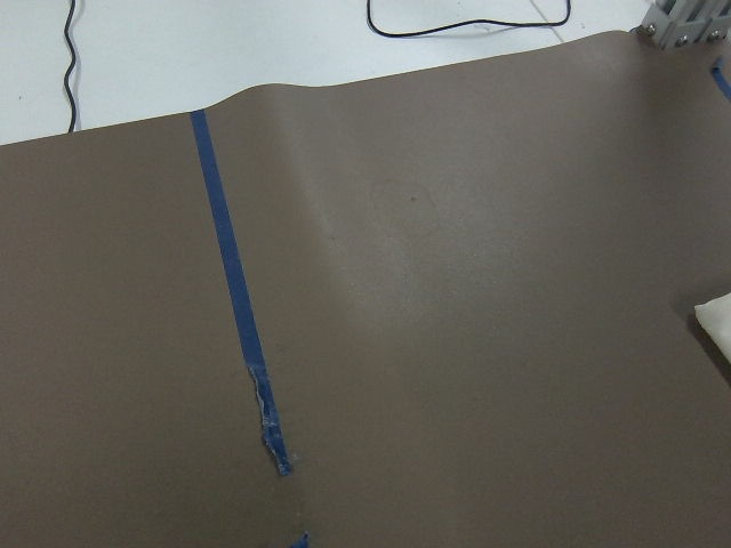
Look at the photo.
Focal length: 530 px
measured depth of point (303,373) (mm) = 283
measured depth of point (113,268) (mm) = 309
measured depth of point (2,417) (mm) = 264
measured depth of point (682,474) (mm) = 265
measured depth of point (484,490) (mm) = 258
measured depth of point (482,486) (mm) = 258
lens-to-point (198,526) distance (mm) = 244
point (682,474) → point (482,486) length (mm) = 102
